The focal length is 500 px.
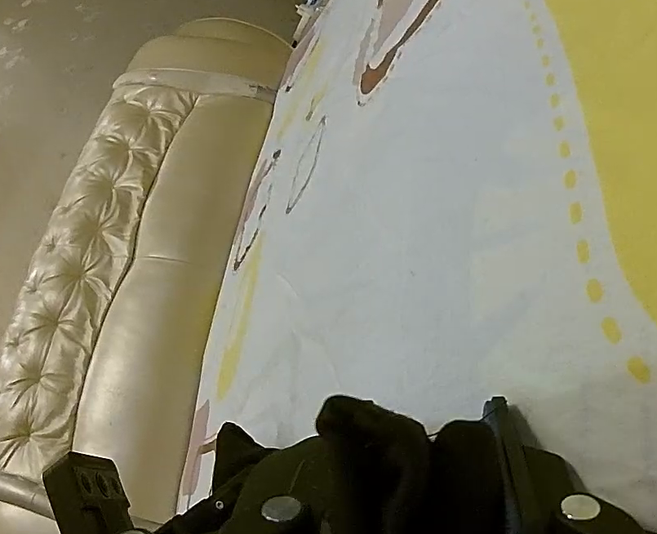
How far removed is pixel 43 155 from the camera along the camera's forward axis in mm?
1609

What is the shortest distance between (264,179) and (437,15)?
80.5 cm

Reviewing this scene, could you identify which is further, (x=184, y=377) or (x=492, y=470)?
(x=184, y=377)

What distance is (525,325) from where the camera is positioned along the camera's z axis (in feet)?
0.397

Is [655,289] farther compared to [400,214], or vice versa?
[400,214]

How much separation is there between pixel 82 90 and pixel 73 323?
1.098 metres

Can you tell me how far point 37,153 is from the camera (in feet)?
5.250

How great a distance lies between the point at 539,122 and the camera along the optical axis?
0.141 metres

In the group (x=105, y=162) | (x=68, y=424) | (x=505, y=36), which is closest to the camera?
(x=505, y=36)

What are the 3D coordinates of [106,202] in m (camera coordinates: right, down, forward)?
(-0.642, -0.185, 1.332)

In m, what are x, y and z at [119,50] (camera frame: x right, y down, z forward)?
(-0.941, -0.916, 1.898)

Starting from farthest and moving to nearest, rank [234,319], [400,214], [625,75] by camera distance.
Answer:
[234,319] → [400,214] → [625,75]

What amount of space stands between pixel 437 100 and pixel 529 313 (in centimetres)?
14.8

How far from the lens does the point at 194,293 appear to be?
3.949 ft

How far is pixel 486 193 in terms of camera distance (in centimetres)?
16.0

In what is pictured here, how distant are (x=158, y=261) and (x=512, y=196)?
119.3 cm

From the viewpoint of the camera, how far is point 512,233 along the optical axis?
0.456 feet

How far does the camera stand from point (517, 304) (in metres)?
0.127

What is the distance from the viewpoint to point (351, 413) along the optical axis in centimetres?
9.8

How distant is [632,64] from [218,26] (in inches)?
74.10

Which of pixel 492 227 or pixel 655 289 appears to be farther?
pixel 492 227

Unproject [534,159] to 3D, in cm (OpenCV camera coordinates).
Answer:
(6.0, -3.3, 13.8)

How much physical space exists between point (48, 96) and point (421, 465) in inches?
83.30
